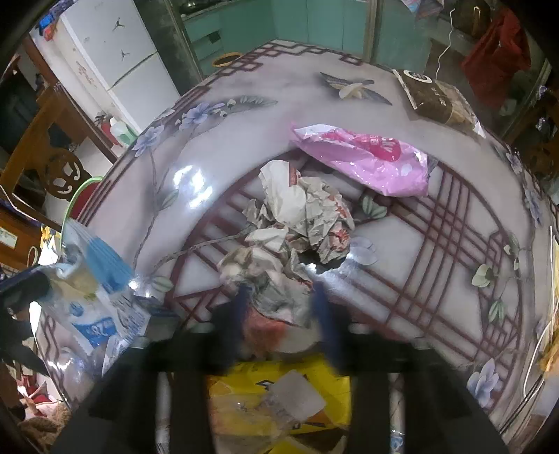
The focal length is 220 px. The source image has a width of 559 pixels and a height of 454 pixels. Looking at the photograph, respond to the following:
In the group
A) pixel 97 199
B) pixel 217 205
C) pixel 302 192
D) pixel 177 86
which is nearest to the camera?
pixel 302 192

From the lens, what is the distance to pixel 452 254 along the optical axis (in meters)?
0.168

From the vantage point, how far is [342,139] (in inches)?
7.43

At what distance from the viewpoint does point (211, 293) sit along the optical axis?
0.598 ft

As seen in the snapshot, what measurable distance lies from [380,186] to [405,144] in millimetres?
49

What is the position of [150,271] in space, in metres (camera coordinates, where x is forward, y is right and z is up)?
(0.196, -0.137, -0.038)

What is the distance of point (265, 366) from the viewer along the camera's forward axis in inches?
5.06

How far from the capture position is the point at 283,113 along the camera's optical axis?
252 millimetres

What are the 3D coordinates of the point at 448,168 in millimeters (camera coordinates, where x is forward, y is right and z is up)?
(202, 215, 86)

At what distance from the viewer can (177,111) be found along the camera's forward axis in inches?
11.34

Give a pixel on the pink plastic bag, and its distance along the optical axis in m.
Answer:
(363, 161), 0.187 m

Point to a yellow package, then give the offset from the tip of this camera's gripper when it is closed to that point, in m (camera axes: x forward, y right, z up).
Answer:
(280, 395), offset (-0.027, -0.001, -0.059)

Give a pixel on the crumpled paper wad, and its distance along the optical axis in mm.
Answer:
(297, 224), 146 mm

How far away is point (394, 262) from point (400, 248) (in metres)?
0.016

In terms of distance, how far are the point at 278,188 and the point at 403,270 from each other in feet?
0.433

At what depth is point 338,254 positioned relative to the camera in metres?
0.160

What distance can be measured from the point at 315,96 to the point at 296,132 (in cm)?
13.8

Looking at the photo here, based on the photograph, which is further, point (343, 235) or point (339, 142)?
point (339, 142)

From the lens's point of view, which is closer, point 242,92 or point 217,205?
point 217,205

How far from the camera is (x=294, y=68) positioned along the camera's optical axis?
29.8 centimetres
